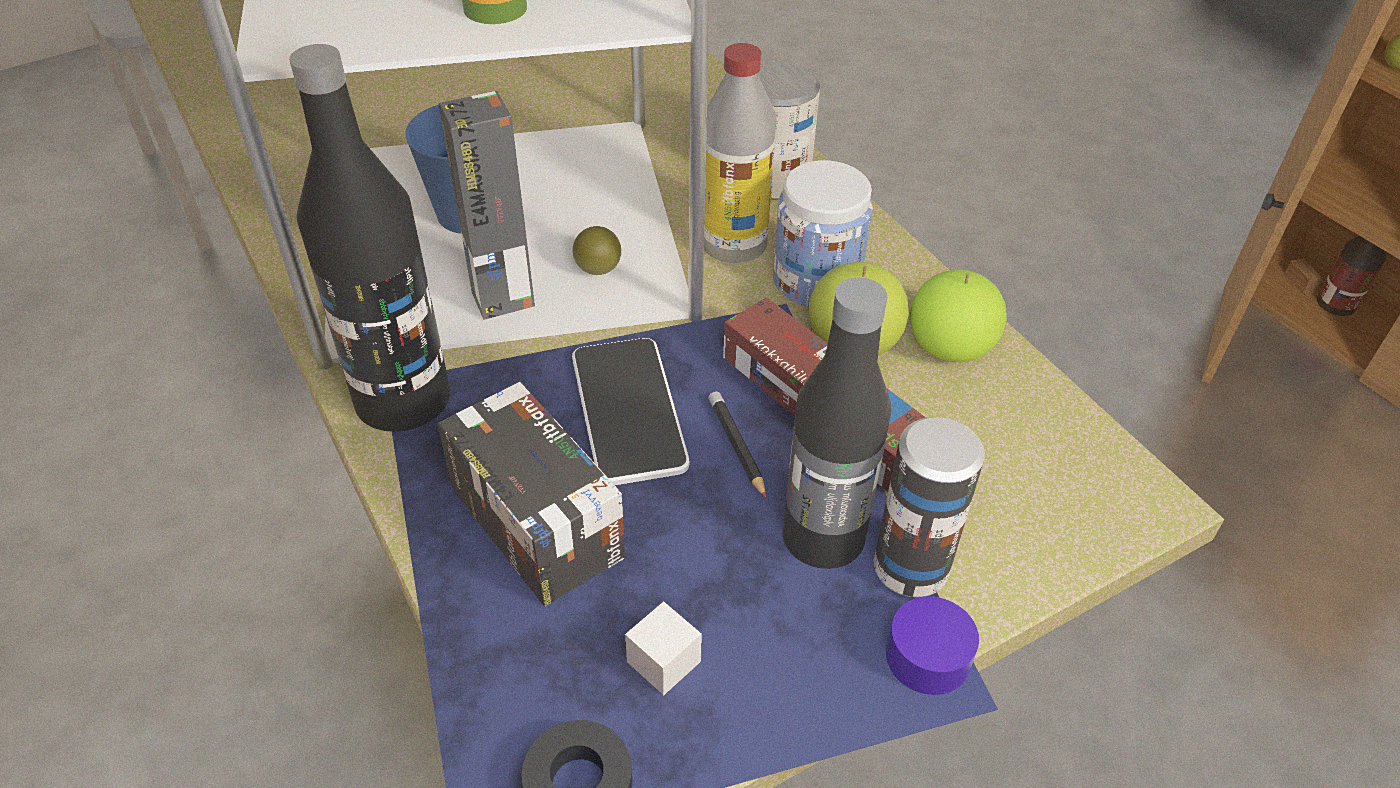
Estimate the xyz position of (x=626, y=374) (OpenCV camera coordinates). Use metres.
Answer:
(-0.059, -0.016, 0.917)

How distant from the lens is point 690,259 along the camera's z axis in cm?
92.5

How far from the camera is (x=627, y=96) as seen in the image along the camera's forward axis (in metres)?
1.214

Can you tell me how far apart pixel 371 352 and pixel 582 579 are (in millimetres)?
225

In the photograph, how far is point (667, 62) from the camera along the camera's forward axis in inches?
49.71

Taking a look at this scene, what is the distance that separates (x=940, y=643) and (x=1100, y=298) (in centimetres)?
159.1

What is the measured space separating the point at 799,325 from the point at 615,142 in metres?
0.350

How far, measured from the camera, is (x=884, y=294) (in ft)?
2.141

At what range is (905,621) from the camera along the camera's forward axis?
0.737 meters

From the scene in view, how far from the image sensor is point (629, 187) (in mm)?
1094

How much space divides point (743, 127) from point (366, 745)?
1.026m

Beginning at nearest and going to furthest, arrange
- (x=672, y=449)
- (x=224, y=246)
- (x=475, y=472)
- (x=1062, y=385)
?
(x=475, y=472) → (x=672, y=449) → (x=1062, y=385) → (x=224, y=246)

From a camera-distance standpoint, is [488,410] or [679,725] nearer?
[679,725]

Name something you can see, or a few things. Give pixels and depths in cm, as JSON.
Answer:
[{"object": "ball", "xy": [597, 250], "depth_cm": 97.4}, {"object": "jar", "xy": [819, 225], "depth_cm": 92.2}]

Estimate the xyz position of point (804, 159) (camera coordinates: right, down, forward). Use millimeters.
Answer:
(98, -221, 1068)

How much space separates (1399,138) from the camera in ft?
6.518

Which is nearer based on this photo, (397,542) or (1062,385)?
(397,542)

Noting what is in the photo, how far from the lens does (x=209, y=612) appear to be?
65.19 inches
